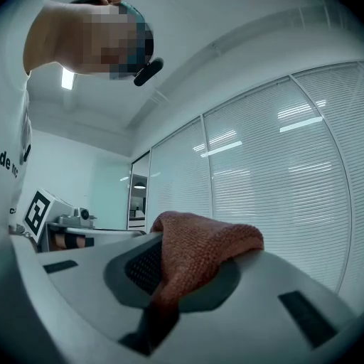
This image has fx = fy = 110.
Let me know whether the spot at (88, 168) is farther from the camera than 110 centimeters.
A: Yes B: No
A

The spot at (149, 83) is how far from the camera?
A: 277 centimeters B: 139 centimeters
B

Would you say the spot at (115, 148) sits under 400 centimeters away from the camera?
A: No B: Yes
B

